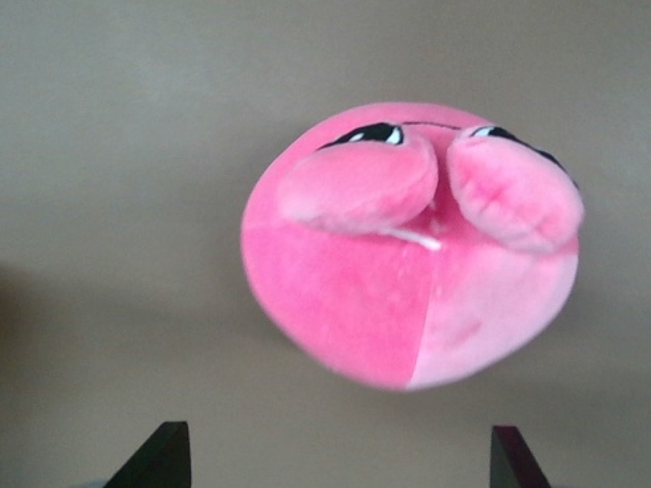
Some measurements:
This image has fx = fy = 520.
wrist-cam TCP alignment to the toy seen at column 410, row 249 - right 2 centimetres, up 5 centimetres
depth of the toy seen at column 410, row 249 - 22 centimetres
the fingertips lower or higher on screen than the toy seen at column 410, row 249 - lower
